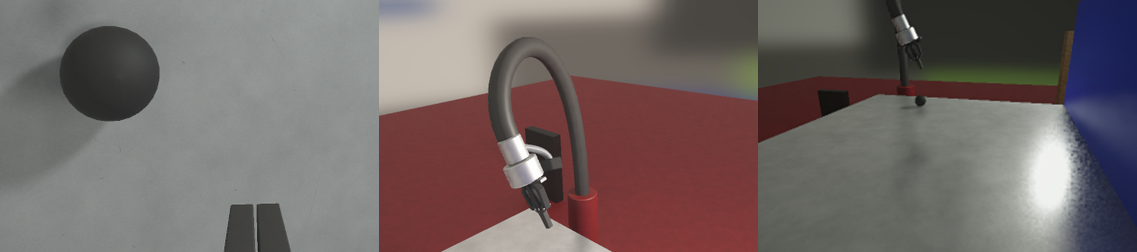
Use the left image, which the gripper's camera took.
* **end effector tip to the ball near x=109, y=74 distance (millimetres):** 109
